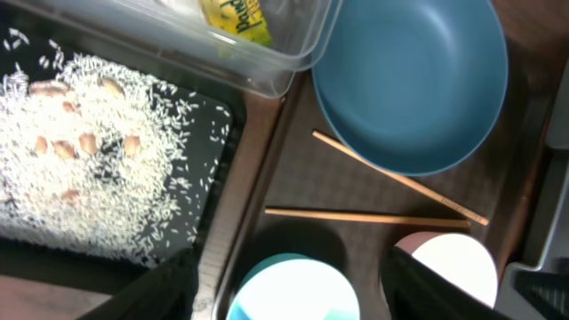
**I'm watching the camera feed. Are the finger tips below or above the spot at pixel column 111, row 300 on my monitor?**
above

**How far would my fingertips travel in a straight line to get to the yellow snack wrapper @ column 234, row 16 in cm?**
about 21.6 centimeters

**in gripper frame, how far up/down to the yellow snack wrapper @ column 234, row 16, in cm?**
7.5 centimeters up

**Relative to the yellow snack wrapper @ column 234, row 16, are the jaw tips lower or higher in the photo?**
lower

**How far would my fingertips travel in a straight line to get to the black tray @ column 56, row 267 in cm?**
about 25.2 centimeters

